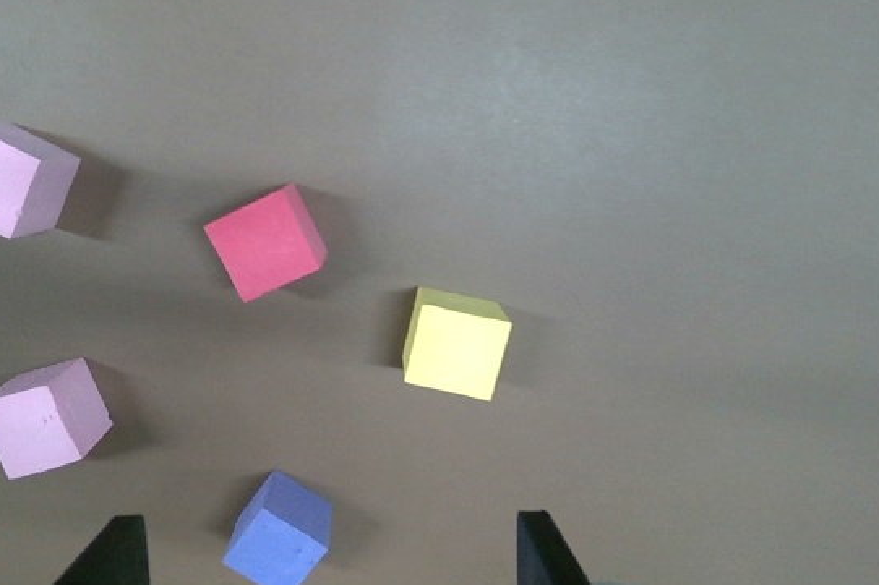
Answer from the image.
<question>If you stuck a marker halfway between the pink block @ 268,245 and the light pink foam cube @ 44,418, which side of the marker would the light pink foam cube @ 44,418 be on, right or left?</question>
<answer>left</answer>
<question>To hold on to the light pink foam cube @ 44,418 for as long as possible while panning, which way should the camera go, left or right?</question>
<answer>left</answer>
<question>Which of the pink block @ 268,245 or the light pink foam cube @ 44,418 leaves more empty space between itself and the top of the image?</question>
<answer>the light pink foam cube</answer>
